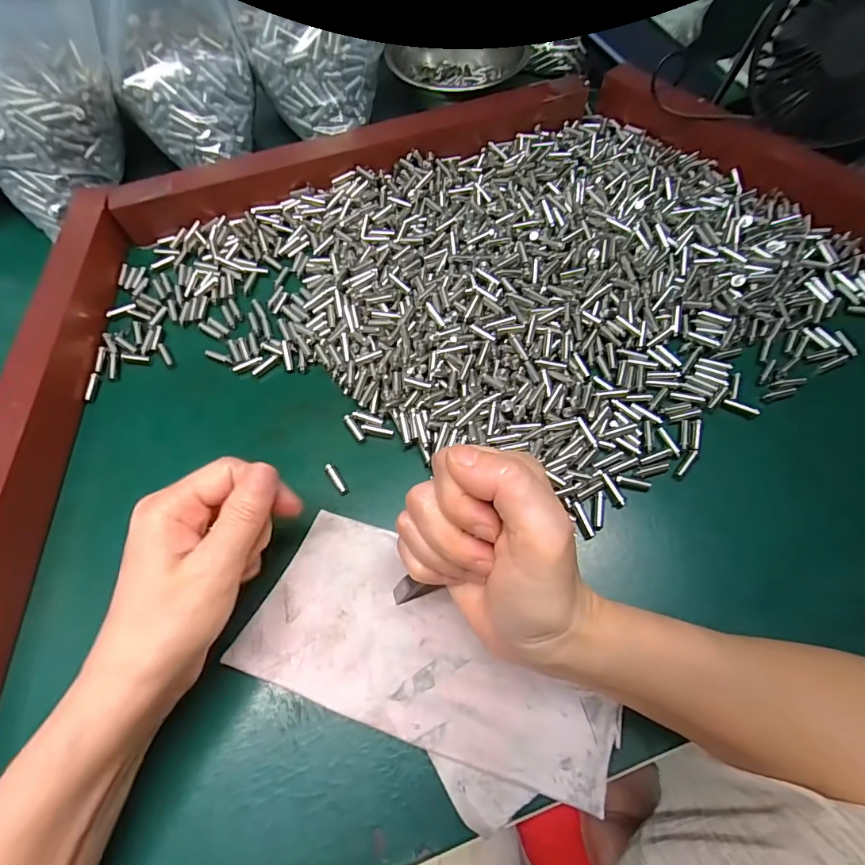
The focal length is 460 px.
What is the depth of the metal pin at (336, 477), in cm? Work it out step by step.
Edges: (326, 463), (346, 494)
Actual size ≈ 2.2 cm
Size in pixels = sqrt((346 - 326)^2 + (494 - 463)^2) = 37 px
Depth = focal length * actual size / size in pixels = 460 * 2.2 / 37 = 27.4 cm
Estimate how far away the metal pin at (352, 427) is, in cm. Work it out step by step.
Edges: (345, 415), (363, 442)
Actual size ≈ 2.1 cm
Size in pixels = sqrt((363 - 345)^2 + (442 - 415)^2) = 32 px
Depth = focal length * actual size / size in pixels = 460 * 2.1 / 32 = 30.2 cm
